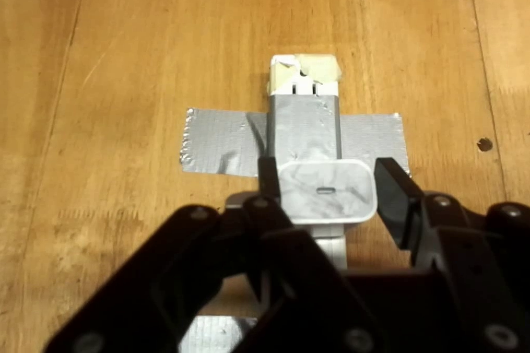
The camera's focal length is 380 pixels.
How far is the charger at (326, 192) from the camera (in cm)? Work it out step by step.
Actual size ~ 2.8 cm
Edge pixels: (326, 160), (327, 224)
Size in pixels = sqrt((327 - 326)**2 + (224 - 160)**2) = 64 px
Distance from the camera = focal length * actual size / size in pixels = 380 * 2.8 / 64 = 16.6 cm
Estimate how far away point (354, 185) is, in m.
0.16
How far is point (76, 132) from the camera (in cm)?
27.3
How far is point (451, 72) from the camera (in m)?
0.28
